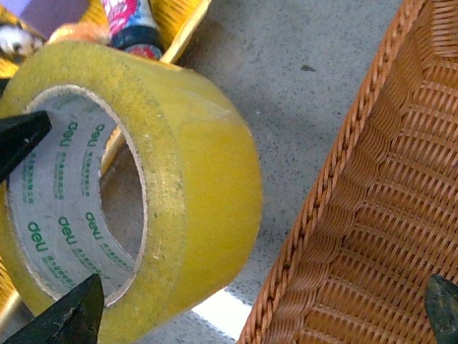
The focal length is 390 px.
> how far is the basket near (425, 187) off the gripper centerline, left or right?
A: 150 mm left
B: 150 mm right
B
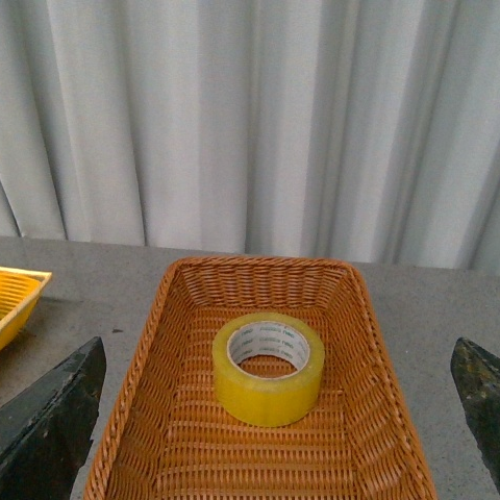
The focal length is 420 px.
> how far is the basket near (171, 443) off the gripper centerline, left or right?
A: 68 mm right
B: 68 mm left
B
